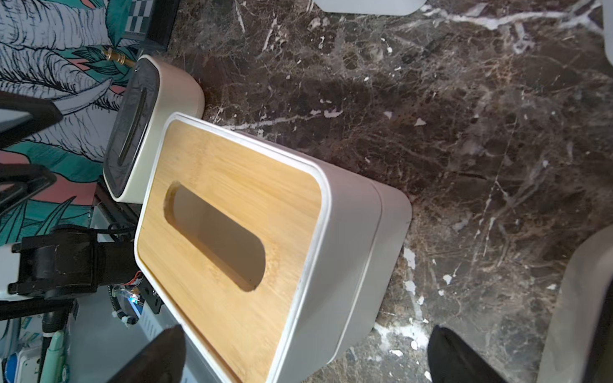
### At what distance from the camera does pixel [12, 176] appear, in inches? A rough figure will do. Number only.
7

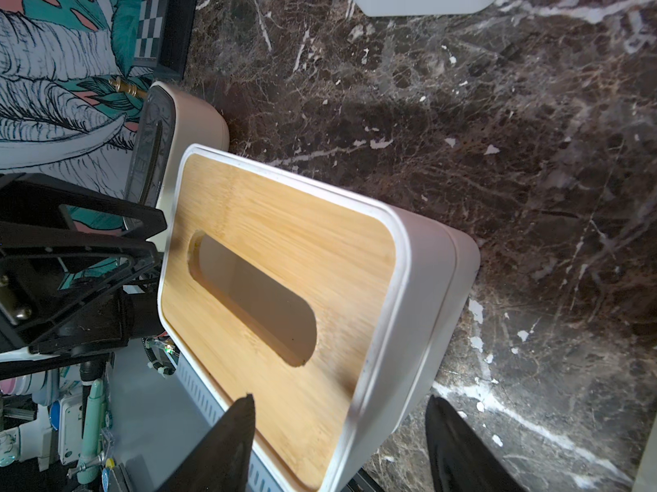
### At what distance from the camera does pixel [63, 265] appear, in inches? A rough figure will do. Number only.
7

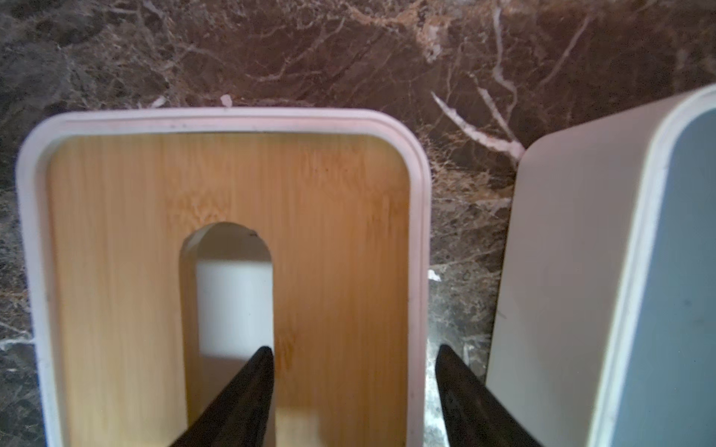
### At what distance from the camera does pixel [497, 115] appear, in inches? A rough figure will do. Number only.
5

